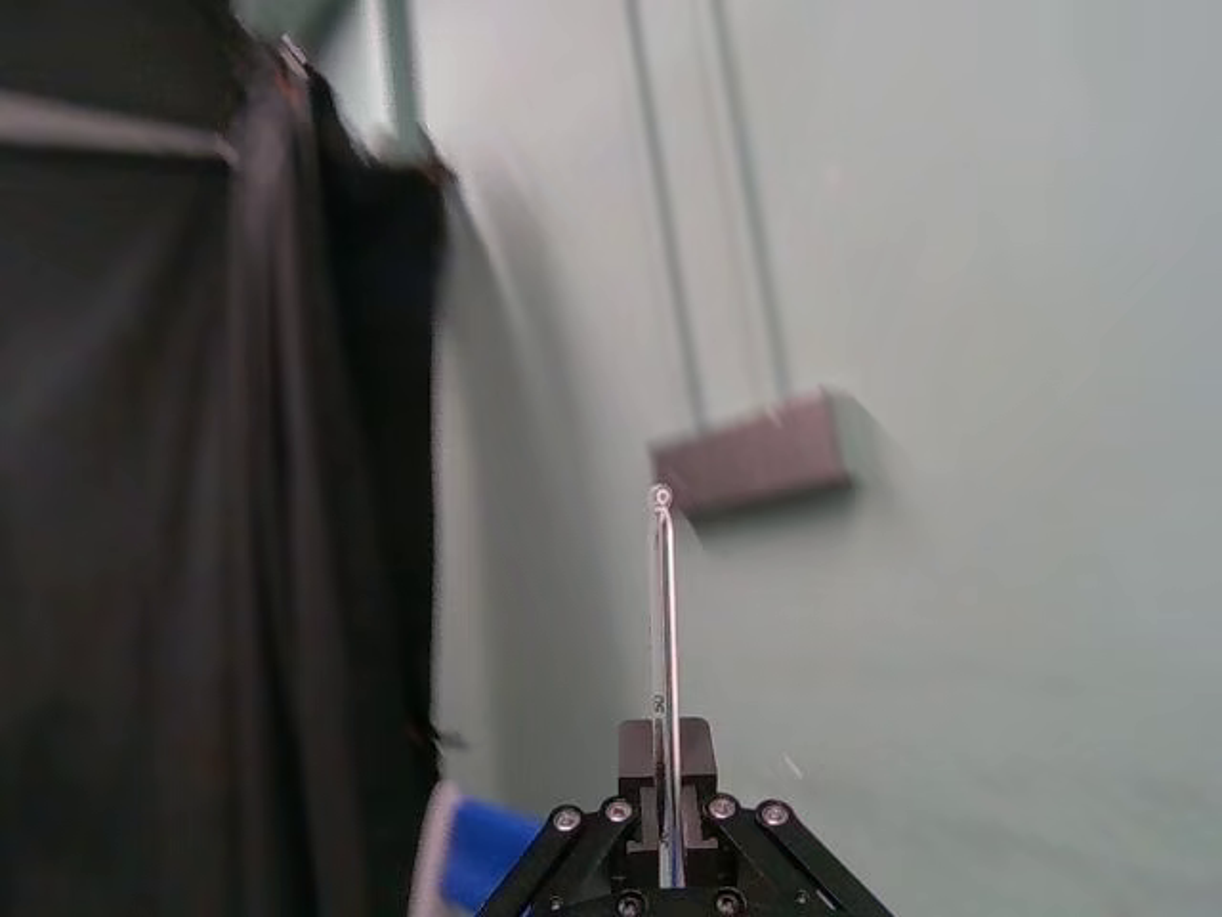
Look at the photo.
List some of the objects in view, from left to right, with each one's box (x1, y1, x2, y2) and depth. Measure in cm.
- black curtain: [0, 42, 443, 917], 113.2 cm
- blue and white object: [409, 781, 542, 917], 55.0 cm
- brown electrical box: [651, 392, 852, 518], 74.7 cm

